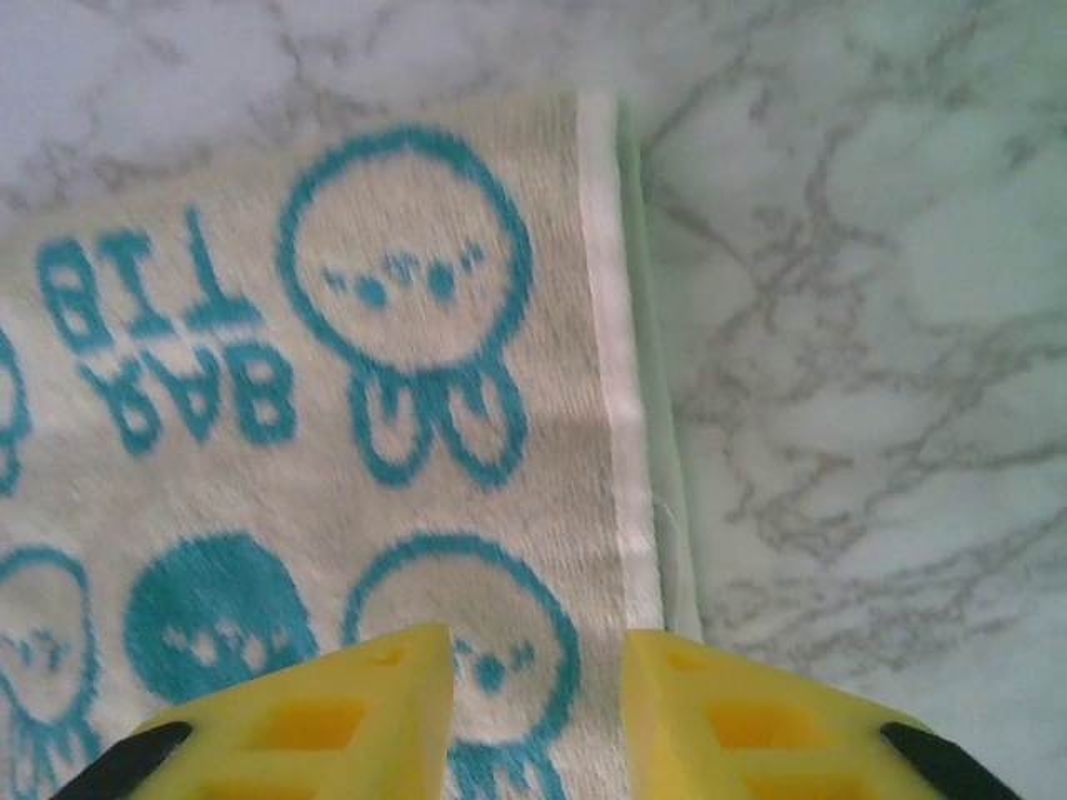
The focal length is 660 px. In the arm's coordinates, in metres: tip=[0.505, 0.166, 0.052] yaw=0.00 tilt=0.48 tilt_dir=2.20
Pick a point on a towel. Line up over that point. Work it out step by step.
Towel: at (330, 399)
Spot straight below the gripper: (592, 583)
Gap right in the image ≈ -0.057 m
Gap up in the image ≈ 0.035 m
Image right, in the arm's axes = (cos(yaw), sin(yaw)) = (cos(0.00), sin(0.00)) = (1.000, 0.000)
Image up, in the arm's axes = (-sin(yaw), cos(yaw)) = (0.000, 1.000)
Move = gap right · image right + gap up · image up = -0.057 · (1.000, 0.000) + 0.035 · (0.000, 1.000) = (-0.057, 0.035) m
Goal = tip + move = (0.505, 0.166) + (-0.057, 0.035) = (0.448, 0.201) m
Distance to move = √((-0.057)² + 0.035²) = 0.067 m
Lined up already (within 0.02 m)? 0.067 ≥ 0.02, so no
